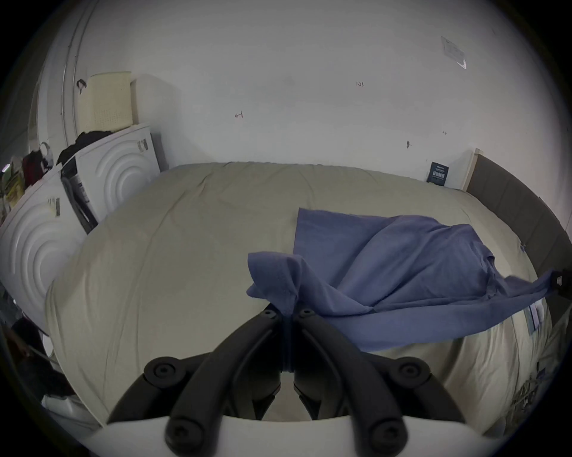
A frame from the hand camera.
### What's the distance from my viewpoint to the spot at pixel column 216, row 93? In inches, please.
27.8

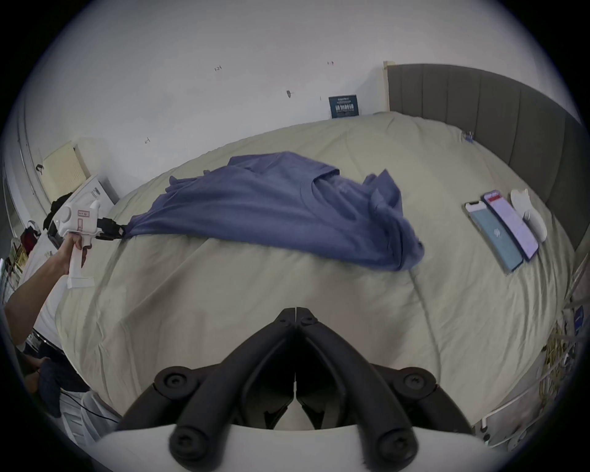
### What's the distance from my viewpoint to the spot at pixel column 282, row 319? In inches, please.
3.6

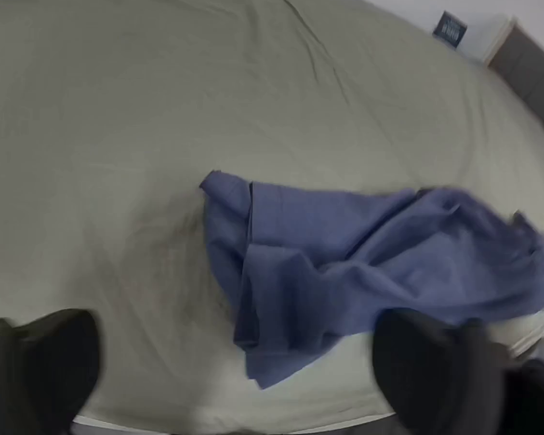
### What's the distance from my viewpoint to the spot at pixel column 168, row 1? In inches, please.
13.4

